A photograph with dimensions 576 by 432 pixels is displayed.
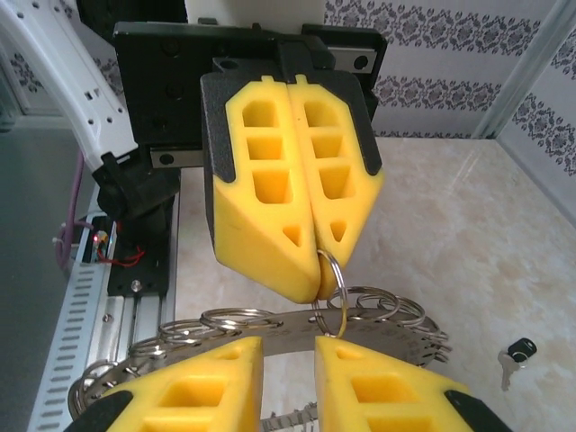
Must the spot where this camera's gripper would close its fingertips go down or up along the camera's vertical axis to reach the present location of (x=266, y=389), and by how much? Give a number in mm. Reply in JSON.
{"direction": "down", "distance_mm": 150}

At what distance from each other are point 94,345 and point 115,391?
1.276ft

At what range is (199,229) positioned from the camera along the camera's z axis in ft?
1.711

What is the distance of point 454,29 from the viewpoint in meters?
0.680

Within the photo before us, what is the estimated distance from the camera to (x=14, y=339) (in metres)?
0.382

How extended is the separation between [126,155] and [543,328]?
23.12 inches

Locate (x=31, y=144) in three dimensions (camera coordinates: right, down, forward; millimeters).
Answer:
(-430, -127, 588)

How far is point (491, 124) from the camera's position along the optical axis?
2.808 ft

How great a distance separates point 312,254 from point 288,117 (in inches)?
1.65

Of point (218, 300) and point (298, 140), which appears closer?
point (298, 140)

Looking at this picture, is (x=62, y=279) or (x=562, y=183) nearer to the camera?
(x=62, y=279)

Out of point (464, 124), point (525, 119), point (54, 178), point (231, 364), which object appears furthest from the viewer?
point (464, 124)

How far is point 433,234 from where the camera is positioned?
22.96 inches

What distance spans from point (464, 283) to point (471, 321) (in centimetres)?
6.4

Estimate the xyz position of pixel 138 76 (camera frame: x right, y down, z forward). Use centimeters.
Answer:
(-5.0, -4.8, 11.8)

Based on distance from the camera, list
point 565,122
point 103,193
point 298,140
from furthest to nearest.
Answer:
point 565,122, point 103,193, point 298,140

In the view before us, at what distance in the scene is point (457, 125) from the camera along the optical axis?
2.834 feet

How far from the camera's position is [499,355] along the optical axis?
45.2 centimetres

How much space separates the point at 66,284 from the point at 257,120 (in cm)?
43.2

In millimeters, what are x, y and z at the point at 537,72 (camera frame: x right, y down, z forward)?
(536, -317, 752)

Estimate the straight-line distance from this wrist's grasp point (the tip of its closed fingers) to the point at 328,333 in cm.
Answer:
1.6

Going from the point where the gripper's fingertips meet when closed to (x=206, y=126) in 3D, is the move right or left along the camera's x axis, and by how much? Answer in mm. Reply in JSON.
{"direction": "left", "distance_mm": 23}

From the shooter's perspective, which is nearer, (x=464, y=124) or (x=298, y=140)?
(x=298, y=140)

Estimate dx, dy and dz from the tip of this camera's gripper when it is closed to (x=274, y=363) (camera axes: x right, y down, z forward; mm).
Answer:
(-17, 129, 313)

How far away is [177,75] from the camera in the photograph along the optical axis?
0.121m

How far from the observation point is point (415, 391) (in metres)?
0.064

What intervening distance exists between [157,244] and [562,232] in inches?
27.21
